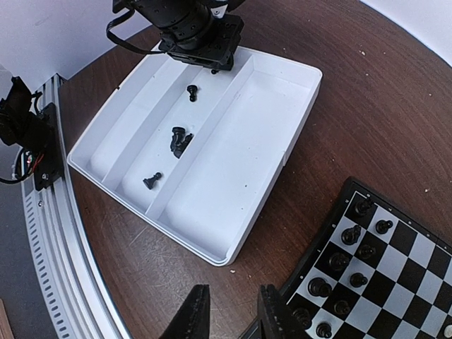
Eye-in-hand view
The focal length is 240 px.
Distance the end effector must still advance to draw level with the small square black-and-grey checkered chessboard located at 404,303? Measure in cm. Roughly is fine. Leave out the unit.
5
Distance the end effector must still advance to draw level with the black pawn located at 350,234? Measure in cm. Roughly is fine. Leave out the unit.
11
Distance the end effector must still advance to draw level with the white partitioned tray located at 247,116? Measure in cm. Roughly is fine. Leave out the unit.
25
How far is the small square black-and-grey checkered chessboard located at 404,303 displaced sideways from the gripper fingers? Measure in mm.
187 right
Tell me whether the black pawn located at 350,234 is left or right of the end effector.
right
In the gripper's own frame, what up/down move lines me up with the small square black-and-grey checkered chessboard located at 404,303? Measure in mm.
120 down
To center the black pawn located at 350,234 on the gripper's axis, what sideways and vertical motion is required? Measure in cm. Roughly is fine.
12 right, 6 down
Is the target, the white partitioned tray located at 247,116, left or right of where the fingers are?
right
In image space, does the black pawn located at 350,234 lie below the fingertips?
no
